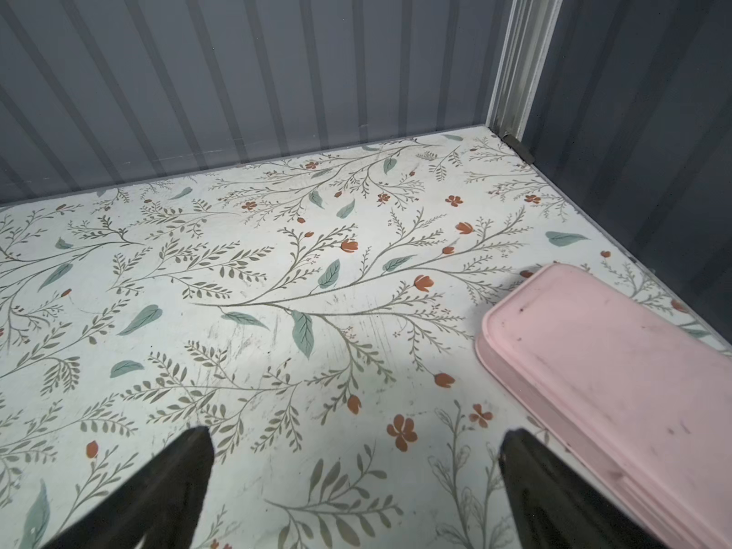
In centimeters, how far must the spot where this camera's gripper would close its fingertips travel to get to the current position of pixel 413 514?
9.2

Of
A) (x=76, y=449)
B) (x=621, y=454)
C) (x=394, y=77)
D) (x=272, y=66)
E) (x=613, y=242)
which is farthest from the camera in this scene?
(x=394, y=77)

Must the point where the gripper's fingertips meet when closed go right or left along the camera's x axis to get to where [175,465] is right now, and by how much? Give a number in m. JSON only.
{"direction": "left", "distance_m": 0.047}

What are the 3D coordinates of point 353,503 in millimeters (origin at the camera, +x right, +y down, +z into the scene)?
(-7, 110, 161)

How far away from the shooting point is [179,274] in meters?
0.270

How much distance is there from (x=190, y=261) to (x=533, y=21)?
433 mm

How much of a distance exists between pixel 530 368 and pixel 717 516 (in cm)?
8.0

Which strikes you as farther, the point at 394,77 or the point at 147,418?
the point at 394,77

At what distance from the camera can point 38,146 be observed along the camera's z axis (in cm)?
34.9

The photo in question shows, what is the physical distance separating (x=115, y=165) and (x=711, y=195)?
597 mm

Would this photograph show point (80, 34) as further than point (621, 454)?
Yes

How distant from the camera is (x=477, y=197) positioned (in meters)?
0.324

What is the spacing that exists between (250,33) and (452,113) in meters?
0.255

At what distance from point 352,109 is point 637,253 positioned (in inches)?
13.18

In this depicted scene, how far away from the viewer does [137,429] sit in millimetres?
187

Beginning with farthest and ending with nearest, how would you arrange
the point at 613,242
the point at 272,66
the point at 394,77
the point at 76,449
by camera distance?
the point at 394,77
the point at 272,66
the point at 613,242
the point at 76,449

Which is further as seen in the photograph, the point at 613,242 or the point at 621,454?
the point at 613,242

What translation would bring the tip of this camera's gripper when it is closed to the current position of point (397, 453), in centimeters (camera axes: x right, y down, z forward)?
(1.9, 4.5, 7.9)

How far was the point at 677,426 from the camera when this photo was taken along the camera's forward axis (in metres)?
0.151

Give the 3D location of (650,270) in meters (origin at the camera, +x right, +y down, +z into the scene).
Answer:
(0.255, -0.003, 0.281)

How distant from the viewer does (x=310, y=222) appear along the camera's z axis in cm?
30.9

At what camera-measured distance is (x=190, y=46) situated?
1.031 feet

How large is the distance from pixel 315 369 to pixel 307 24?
326 mm

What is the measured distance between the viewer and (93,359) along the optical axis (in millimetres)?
219

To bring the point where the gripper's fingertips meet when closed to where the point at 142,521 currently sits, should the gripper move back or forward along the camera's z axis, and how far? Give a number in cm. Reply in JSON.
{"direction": "back", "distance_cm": 3.0}

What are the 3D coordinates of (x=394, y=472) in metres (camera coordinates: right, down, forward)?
(0.015, 0.100, 0.169)

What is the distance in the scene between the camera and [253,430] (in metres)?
0.185
